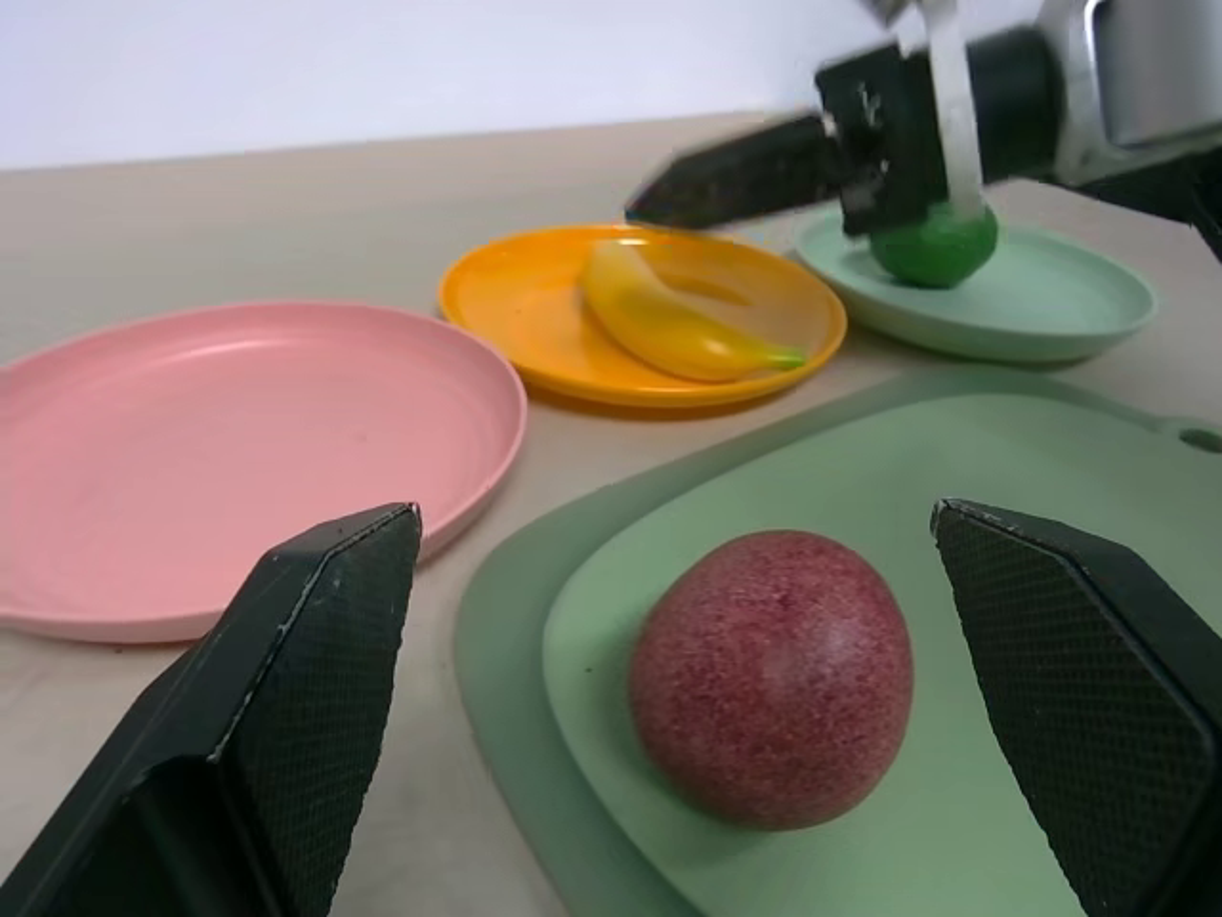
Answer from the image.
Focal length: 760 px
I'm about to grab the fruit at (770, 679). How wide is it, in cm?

6.2 cm

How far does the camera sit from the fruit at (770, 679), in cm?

14.3 cm

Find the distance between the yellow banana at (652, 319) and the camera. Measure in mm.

333 mm

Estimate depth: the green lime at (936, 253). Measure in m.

0.400 m

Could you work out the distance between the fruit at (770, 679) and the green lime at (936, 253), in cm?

33.2 cm

